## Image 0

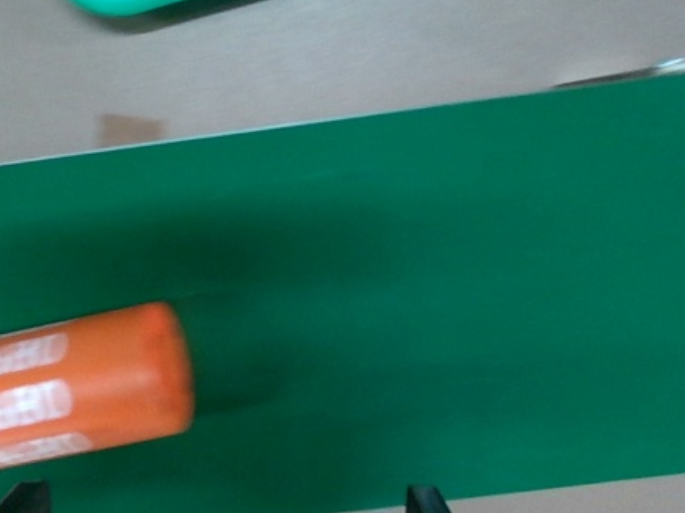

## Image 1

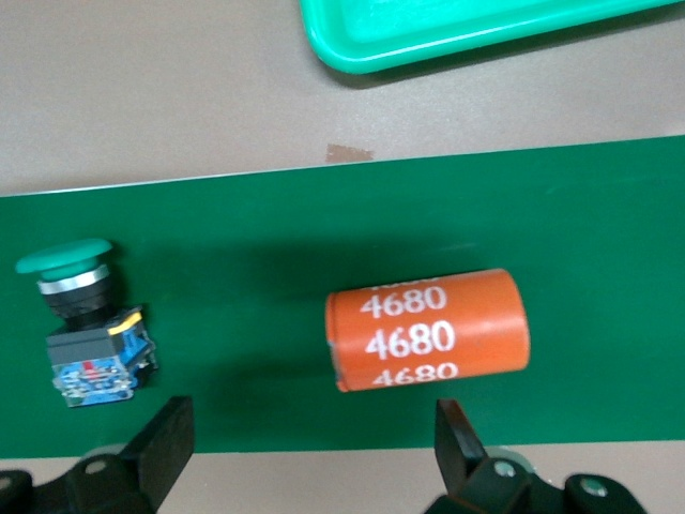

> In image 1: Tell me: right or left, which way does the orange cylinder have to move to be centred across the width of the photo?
Left.
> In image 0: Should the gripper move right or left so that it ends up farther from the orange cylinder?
Right.
